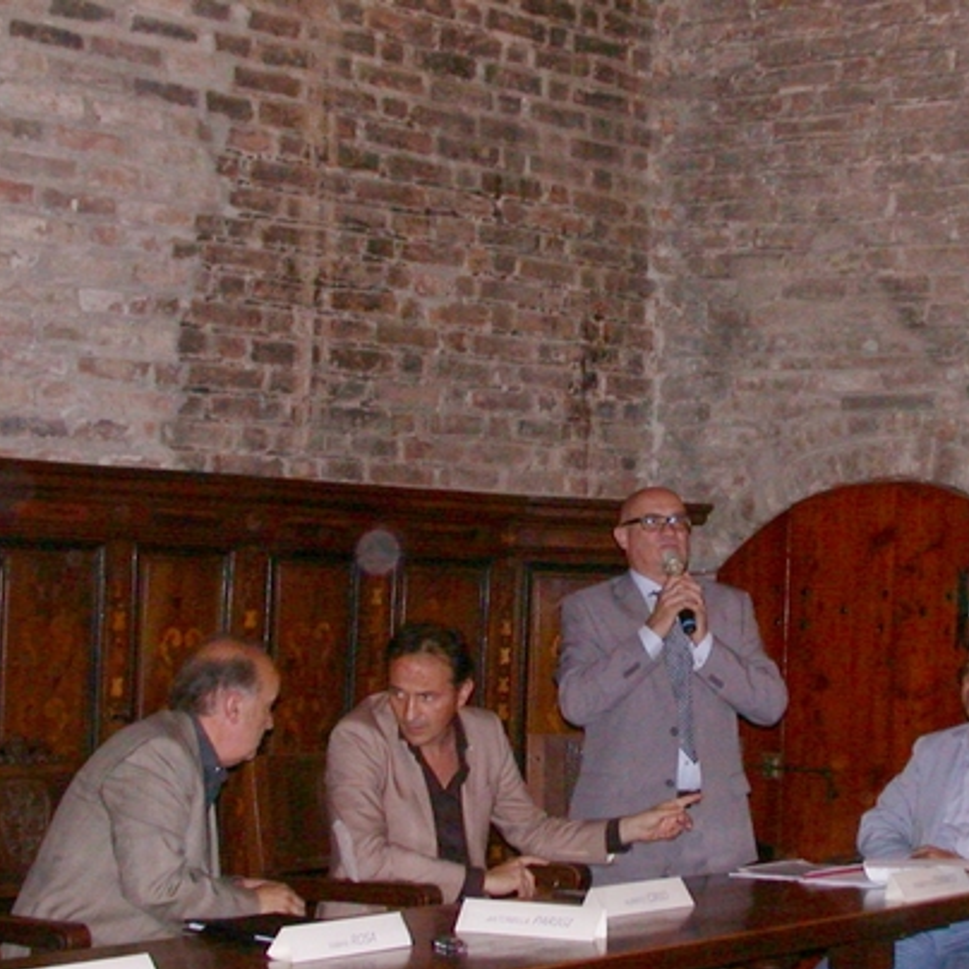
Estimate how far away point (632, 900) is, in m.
4.62
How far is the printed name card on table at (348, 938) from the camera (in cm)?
398.4
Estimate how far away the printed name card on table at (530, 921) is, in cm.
423.8
